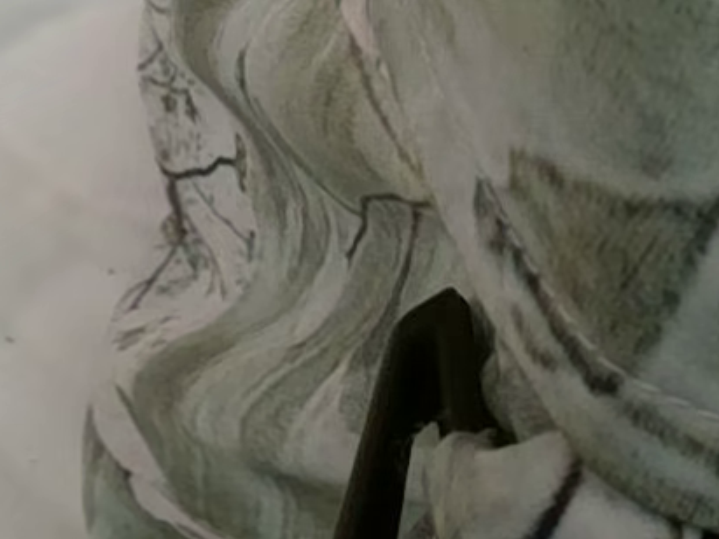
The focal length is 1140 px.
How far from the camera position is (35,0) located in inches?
13.01

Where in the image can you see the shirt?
[627,84]

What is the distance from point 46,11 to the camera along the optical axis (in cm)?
32.9

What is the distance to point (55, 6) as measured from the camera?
0.330 m

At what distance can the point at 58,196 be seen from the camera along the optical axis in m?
0.310

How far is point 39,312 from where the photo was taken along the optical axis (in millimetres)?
296
